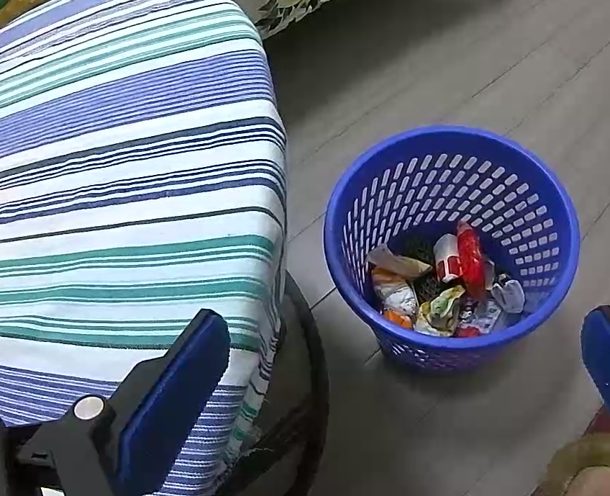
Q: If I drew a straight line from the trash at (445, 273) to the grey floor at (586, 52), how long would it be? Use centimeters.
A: The trash at (445, 273) and the grey floor at (586, 52) sit about 73.7 cm from each other.
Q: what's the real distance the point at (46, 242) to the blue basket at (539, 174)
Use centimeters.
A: Straight-line distance, the point at (46, 242) to the blue basket at (539, 174): 44.9 cm.
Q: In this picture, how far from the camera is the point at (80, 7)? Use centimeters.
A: The depth of the point at (80, 7) is 38.7 cm.
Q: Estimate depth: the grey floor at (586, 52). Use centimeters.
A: The grey floor at (586, 52) lies at roughly 82.0 cm from the camera.
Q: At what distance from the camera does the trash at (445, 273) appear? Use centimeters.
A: Relative to the camera, the trash at (445, 273) sits at a depth of 56.3 cm.
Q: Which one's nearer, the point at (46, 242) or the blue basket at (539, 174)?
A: The nearer to the camera, of the point at (46, 242) and the blue basket at (539, 174), is the point at (46, 242).
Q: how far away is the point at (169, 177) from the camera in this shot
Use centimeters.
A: The point at (169, 177) appears at a camera distance of 22.2 cm.
